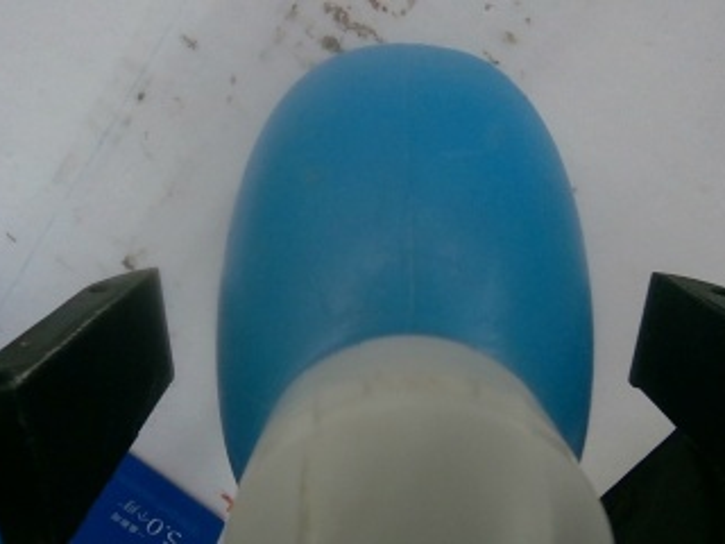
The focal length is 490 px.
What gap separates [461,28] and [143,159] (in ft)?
0.485

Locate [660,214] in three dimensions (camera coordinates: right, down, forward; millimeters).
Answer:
(131, -25, 218)

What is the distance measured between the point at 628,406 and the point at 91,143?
0.281 meters

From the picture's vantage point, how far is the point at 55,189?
222 mm

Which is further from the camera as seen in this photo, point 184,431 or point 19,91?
point 184,431

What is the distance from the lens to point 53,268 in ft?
0.760

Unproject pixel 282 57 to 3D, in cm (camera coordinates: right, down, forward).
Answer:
(-3.4, -9.0, 20.6)

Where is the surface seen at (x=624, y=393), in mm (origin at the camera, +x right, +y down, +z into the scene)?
(127, 59, 240)

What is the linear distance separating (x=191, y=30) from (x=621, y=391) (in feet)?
0.840

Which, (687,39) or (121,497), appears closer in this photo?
(687,39)

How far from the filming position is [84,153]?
0.715 feet

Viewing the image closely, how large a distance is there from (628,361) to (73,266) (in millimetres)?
268

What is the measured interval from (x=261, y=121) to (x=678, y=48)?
17.5 centimetres

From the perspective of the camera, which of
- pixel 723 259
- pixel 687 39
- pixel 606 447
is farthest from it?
pixel 606 447

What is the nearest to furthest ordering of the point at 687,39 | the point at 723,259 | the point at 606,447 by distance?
the point at 687,39 → the point at 723,259 → the point at 606,447

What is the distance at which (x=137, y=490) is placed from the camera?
237mm

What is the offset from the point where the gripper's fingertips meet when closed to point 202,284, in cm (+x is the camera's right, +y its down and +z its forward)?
(-8.3, -0.2, 11.7)

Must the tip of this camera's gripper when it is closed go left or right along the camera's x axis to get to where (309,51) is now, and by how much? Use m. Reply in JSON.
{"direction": "left", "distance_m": 0.029}

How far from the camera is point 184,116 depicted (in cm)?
21.3

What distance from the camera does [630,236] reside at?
0.221m

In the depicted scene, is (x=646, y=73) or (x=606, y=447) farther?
(x=606, y=447)

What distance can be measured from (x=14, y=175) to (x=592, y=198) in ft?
0.857

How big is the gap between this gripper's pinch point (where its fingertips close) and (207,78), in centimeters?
15.1

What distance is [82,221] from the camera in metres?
0.225

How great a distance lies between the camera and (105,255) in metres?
0.229

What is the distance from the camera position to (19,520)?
0.203ft

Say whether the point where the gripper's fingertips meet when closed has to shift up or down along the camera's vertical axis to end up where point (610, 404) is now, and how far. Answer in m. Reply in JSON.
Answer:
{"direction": "down", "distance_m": 0.057}
